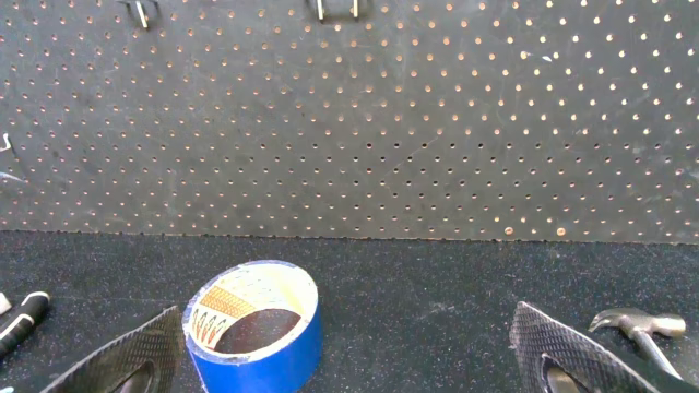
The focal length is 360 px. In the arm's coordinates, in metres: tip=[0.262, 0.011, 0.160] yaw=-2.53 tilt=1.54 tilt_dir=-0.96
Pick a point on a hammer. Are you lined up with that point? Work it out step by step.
Hammer: at (639, 323)
Where the gripper would land if it went straight down: below the picture
Gap right in the picture ~ 0.209 m
Gap up in the picture ~ 0.113 m
Picture right, in the arm's axes = (cos(yaw), sin(yaw)) = (cos(-2.53), sin(-2.53)) = (-0.819, -0.574)
Picture up, in the arm's axes = (-sin(yaw), cos(yaw)) = (0.574, -0.819)
Move = gap right * picture right + gap up * picture up = 0.209 * (-0.819, -0.574) + 0.113 * (0.574, -0.819) = (-0.106, -0.213) m
Goal = tip + move = (0.262, 0.011) + (-0.106, -0.213) = (0.156, -0.202) m
Distance to move = sqrt((-0.106)**2 + (-0.213)**2) = 0.238 m
Lined up (within 0.02 m)? 0.238 >= 0.02, so no
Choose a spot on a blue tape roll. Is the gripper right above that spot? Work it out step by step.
Blue tape roll: at (253, 329)
Where the gripper would land if it went straight down: below the picture
Gap right in the picture ~ -0.082 m
Gap up in the picture ~ 0.125 m
Picture right, in the arm's axes = (cos(yaw), sin(yaw)) = (cos(-2.53), sin(-2.53)) = (-0.819, -0.574)
Picture up, in the arm's axes = (-sin(yaw), cos(yaw)) = (0.574, -0.819)
Move = gap right * picture right + gap up * picture up = -0.082 * (-0.819, -0.574) + 0.125 * (0.574, -0.819) = (0.139, -0.055) m
Goal = tip + move = (0.262, 0.011) + (0.139, -0.055) = (0.401, -0.044) m
Distance to move = sqrt(0.139**2 + (-0.055)**2) = 0.149 m
Lined up (within 0.02 m)? 0.149 >= 0.02, so no
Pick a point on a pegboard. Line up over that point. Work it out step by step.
Pegboard: at (350, 131)
Where the gripper would land if it went straight down: below the picture
Gap right in the picture ~ -0.003 m
Gap up in the picture ~ 0.252 m
Picture right, in the arm's axes = (cos(yaw), sin(yaw)) = (cos(-2.53), sin(-2.53)) = (-0.819, -0.574)
Picture up, in the arm's axes = (-sin(yaw), cos(yaw)) = (0.574, -0.819)
Move = gap right * picture right + gap up * picture up = -0.003 * (-0.819, -0.574) + 0.252 * (0.574, -0.819) = (0.147, -0.205) m
Goal = tip + move = (0.262, 0.011) + (0.147, -0.205) = (0.409, -0.194) m
Distance to move = sqrt(0.147**2 + (-0.205)**2) = 0.252 m
Lined up before moving (within 0.02 m)? 0.252 >= 0.02, so no
